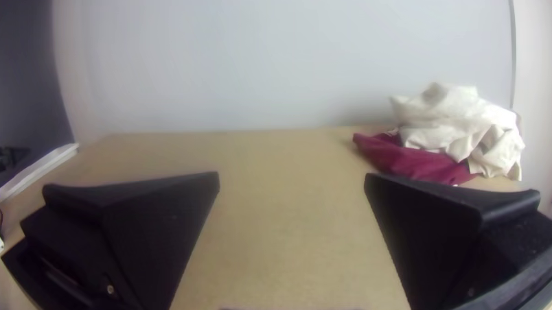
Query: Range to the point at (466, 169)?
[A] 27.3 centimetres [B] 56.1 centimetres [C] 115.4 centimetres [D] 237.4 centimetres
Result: [A] 27.3 centimetres
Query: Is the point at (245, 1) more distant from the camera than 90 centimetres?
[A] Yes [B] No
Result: [B] No
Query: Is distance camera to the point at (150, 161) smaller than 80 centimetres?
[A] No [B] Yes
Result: [B] Yes
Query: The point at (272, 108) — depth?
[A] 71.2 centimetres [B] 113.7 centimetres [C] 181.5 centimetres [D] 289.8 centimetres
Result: [A] 71.2 centimetres
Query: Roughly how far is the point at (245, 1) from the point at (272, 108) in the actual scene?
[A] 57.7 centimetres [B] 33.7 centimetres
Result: [B] 33.7 centimetres
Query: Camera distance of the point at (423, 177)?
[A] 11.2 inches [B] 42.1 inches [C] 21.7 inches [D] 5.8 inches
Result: [A] 11.2 inches
